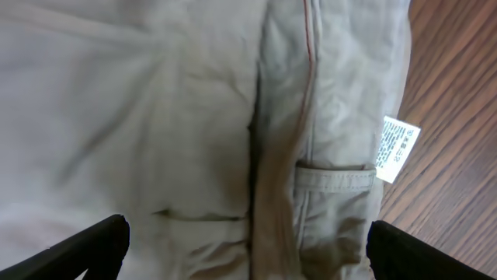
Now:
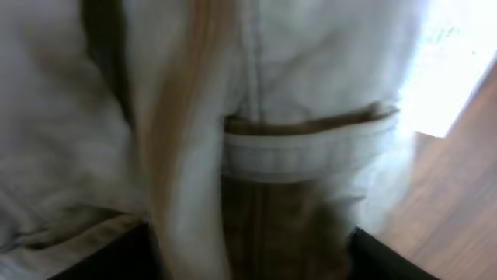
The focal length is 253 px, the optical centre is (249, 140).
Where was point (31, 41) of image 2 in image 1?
[226, 139]
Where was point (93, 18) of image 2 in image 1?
[254, 130]
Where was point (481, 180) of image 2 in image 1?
[448, 223]
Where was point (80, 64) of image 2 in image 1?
[242, 148]
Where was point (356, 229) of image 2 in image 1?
on the gripper
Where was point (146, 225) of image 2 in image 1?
on the gripper
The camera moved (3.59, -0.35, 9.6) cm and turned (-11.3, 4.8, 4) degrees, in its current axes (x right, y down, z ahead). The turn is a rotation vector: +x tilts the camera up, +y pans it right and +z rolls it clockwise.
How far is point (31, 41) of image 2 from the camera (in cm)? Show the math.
Match in image 1: (226, 139)
Lens distortion: small
Without the rotation = (226, 139) rotated by (11.3, -4.8, -4) degrees = (202, 91)
Disparity in x = 202 − 31 = 171 px
Pixels from centre = 202 − 249 = -47 px
Depth = (focal length × move right − pixels from centre × move ahead) / disparity = (253 × 3.59 − (-47) × 9.6) / 171 = (908.27 − (-451.2)) / 171 = 1359.47 / 171 = 8.0 cm
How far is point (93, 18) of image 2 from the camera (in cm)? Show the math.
Match in image 1: (254, 130)
Lens distortion: small
Without the rotation = (254, 130) rotated by (11.3, -4.8, -4) degrees = (230, 79)
Disparity in x = 230 − 93 = 137 px
Pixels from centre = 230 − 249 = -19 px
Depth = (focal length × move right − pixels from centre × move ahead) / disparity = (253 × 3.59 − (-19) × 9.6) / 137 = (908.27 − (-182.4)) / 137 = 1090.67 / 137 = 8.0 cm
